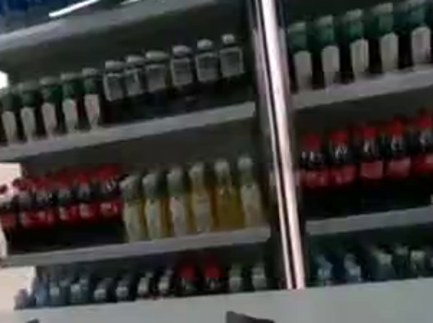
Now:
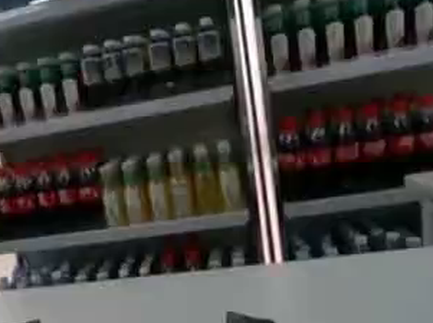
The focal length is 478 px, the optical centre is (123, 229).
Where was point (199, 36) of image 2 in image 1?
[221, 53]
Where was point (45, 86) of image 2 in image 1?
[67, 101]
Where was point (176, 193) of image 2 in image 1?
[196, 208]
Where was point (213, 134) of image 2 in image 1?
[235, 150]
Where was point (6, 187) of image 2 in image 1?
[27, 200]
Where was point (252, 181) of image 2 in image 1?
[274, 198]
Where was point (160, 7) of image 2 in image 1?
[184, 24]
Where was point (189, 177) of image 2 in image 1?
[210, 193]
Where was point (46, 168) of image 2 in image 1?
[67, 182]
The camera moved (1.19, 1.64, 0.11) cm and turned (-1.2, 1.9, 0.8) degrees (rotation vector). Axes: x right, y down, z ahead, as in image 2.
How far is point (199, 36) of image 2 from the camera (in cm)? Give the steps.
Match in image 1: (221, 53)
Lens distortion: small
With the camera's turn undone = (221, 53) rotated by (1.2, -1.9, -0.8) degrees = (203, 41)
Disparity in y = 41 - 36 = 5 px, too small to triangulate
Depth by eye ≈ 139.3 cm
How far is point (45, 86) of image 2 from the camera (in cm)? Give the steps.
Match in image 1: (67, 101)
Lens distortion: small
With the camera's turn undone = (67, 101) rotated by (1.2, -1.9, -0.8) degrees = (49, 91)
Disparity in y = 91 - 86 = 5 px, too small to triangulate
Depth by eye ≈ 150.3 cm
